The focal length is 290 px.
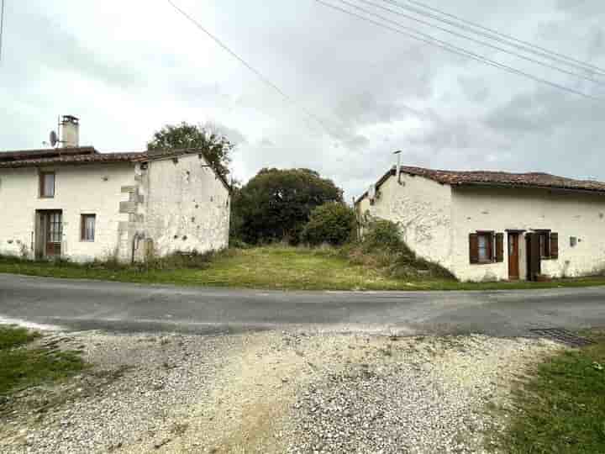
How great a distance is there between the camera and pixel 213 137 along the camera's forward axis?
30.3 metres

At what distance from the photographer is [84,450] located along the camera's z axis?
2305mm

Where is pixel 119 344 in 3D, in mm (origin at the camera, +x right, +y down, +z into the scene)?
(-2817, 1807, 4535)

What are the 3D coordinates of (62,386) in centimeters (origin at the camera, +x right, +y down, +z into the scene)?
(-267, 177, 327)

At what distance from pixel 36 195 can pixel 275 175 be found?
26.3 m

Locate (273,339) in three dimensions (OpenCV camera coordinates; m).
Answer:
(-0.48, 1.85, 4.85)

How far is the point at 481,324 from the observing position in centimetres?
605

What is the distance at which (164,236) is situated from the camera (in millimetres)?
14070

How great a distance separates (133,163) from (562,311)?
15.1m

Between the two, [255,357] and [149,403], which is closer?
[149,403]

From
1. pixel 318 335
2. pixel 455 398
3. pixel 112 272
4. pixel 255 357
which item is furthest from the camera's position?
pixel 112 272

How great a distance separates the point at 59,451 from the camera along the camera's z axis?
90.0 inches

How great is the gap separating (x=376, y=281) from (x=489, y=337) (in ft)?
20.2

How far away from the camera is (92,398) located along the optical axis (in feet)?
10.00

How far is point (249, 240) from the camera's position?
1457 inches

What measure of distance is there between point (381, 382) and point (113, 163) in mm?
13444

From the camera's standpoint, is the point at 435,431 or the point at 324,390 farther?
the point at 324,390

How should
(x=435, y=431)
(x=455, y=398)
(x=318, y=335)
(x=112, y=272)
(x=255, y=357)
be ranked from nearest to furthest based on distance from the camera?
(x=435, y=431) < (x=455, y=398) < (x=255, y=357) < (x=318, y=335) < (x=112, y=272)

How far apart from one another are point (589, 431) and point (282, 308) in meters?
5.18

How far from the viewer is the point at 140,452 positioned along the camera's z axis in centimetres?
229

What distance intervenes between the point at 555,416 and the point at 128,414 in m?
4.10

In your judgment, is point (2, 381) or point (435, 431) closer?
point (435, 431)

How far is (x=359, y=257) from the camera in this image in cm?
1562
